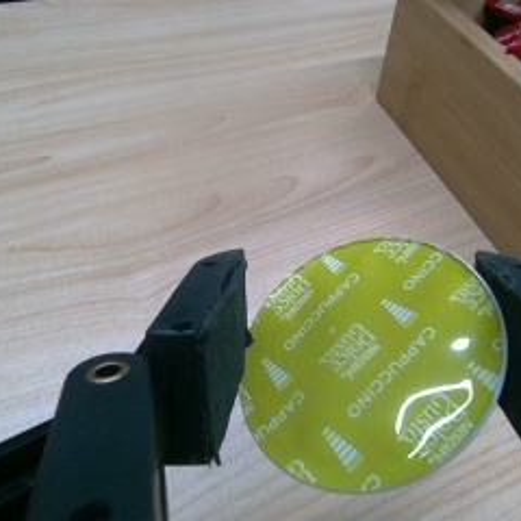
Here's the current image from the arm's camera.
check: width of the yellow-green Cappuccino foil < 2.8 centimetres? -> No.
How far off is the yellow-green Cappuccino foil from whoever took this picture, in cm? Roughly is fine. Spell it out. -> Eight centimetres.
